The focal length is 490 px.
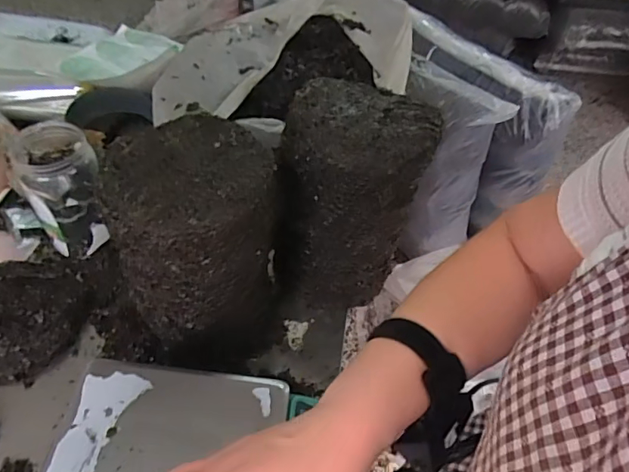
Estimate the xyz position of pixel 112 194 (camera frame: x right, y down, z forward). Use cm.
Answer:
(-23.7, -4.8, 57.6)

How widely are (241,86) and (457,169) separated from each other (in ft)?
1.784

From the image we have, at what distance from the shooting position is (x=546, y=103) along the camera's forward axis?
44.36 inches

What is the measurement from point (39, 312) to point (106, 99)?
604 mm

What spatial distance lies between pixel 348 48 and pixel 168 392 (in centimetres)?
90.2

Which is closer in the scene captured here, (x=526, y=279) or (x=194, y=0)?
(x=526, y=279)

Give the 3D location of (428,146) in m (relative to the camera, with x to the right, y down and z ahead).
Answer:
(0.143, -0.113, 0.623)

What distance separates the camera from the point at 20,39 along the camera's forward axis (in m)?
1.390

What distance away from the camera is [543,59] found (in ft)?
8.353

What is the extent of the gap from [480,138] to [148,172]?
822 millimetres

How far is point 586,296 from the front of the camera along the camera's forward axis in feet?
0.751

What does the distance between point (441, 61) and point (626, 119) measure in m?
1.671

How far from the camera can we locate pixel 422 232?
4.645 feet

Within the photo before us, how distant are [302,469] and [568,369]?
172mm

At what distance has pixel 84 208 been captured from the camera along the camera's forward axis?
0.788 meters

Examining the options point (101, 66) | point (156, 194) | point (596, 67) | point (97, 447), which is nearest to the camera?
point (97, 447)

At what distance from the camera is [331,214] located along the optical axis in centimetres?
67.6

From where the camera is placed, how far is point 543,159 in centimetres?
121.9

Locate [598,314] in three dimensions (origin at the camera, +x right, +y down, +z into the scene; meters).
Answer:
(0.124, 0.034, 0.216)

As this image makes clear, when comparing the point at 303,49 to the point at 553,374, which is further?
the point at 303,49

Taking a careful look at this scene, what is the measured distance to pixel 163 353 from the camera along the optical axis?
761mm

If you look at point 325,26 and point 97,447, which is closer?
point 97,447

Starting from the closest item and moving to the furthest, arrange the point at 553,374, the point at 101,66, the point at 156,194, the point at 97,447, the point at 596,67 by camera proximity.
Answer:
the point at 553,374
the point at 97,447
the point at 156,194
the point at 101,66
the point at 596,67
